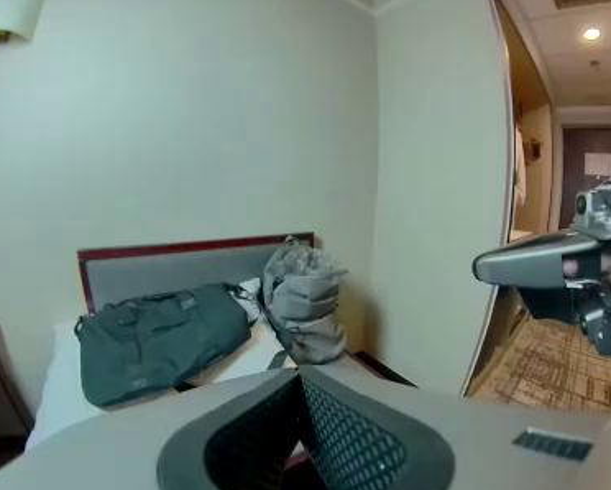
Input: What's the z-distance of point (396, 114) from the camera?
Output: 1.170 metres
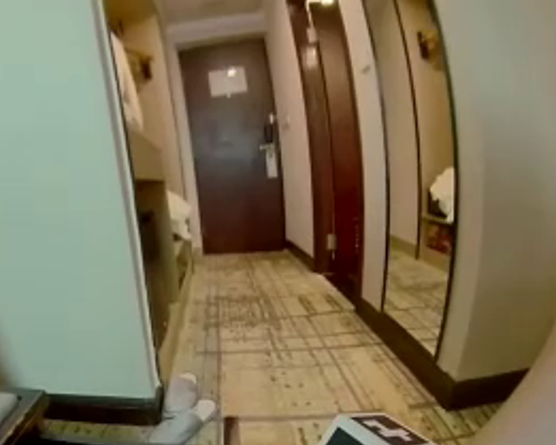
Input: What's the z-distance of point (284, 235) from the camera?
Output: 3.325 metres
